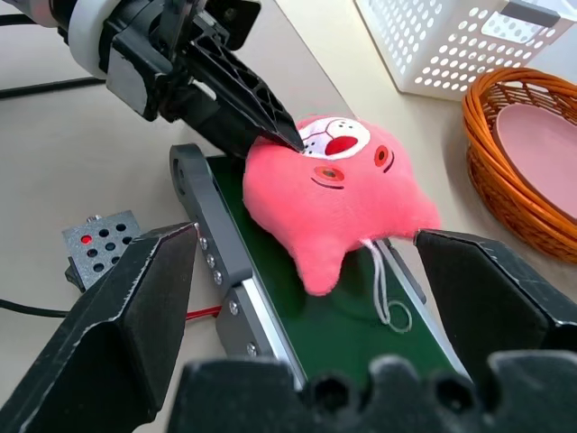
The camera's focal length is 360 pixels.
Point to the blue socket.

no blue socket in view

Locate the toy and estimate the distance from the camera (m).

(333, 188), 0.177 meters

In this picture, how far from the camera is the belt seen at (333, 316)? I need it in m.

0.182 meters

Give the 3D distance separating the surface at (242, 131) and the surface at (493, 308). I need it in m.

0.159 meters

Is the camera more than 0.6 meters away from the surface at (547, 151)? Yes or no?

no

